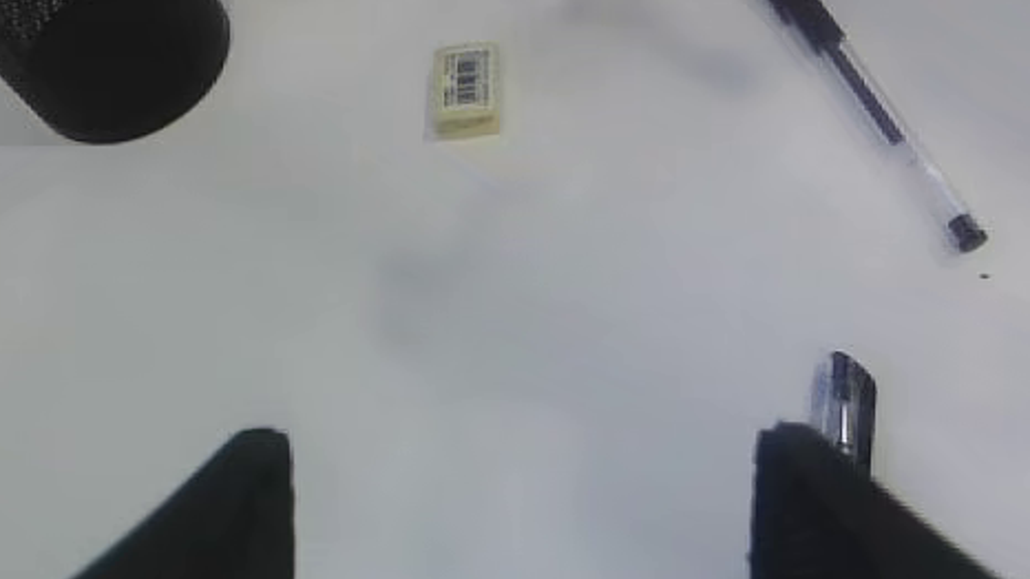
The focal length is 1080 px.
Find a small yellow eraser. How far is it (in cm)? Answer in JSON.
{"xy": [467, 69], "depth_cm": 37.9}
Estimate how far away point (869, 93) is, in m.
0.343
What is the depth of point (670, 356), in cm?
31.7
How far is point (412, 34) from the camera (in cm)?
40.0
